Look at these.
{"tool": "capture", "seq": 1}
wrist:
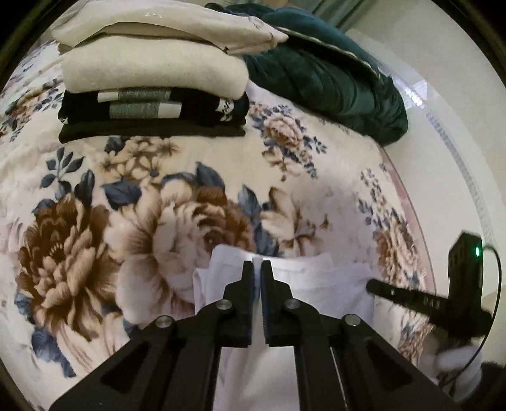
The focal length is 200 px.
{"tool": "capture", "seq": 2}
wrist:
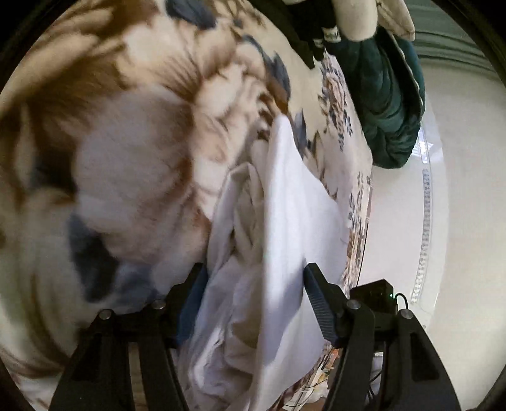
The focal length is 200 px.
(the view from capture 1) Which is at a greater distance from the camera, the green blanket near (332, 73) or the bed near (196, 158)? The green blanket
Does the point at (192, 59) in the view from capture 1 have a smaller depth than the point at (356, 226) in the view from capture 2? Yep
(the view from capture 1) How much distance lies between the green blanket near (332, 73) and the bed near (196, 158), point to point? About 451 millimeters
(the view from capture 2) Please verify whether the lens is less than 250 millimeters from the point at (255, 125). Yep
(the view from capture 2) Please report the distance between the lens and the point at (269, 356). About 89 millimeters
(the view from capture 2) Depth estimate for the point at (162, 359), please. About 44 millimeters
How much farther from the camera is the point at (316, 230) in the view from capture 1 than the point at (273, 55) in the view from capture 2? 165 millimeters
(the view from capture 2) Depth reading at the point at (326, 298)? About 84 millimeters
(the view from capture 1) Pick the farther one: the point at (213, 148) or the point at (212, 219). The point at (213, 148)
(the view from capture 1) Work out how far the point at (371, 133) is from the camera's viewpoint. About 684 millimeters
